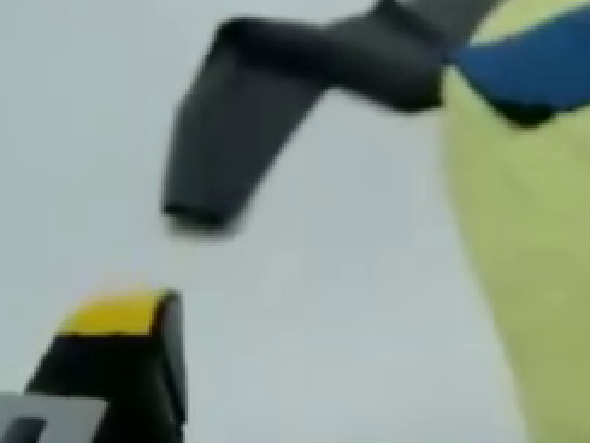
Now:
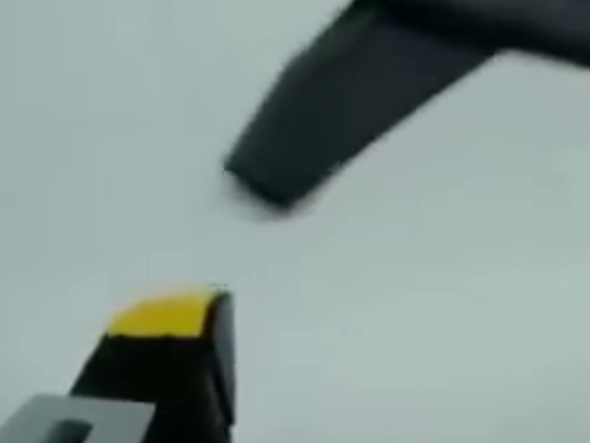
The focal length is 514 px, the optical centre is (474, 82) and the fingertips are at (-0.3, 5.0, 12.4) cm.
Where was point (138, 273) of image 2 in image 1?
[74, 288]
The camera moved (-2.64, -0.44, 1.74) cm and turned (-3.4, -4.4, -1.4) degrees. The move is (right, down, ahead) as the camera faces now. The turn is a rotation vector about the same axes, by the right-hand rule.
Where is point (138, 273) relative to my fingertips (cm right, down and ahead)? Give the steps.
Match in image 1: (74, 288)
Lens distortion: too large to triangulate
Depth by eye ≈ 19.2 cm
Right of the camera ≈ -15.9 cm
Down from the camera ≈ 9.0 cm
From the fingertips = (right, down, depth) − fingertips = (-15.9, 9.0, 19.2) − (-0.3, 5.0, 12.4) = (-15.6, 4.0, 6.8) cm
Would the fingertips close on that exact spot? no
